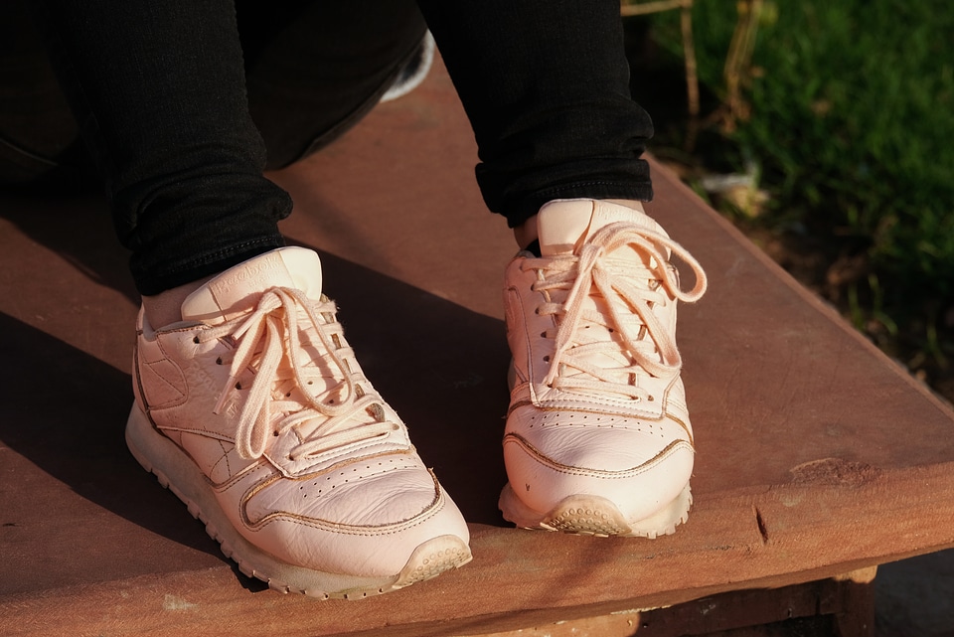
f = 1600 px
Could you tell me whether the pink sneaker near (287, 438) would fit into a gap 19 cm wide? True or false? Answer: true
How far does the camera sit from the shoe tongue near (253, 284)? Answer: 84.4 cm
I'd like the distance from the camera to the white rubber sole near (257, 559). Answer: 83.2 cm
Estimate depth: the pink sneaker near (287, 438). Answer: 83.8 cm
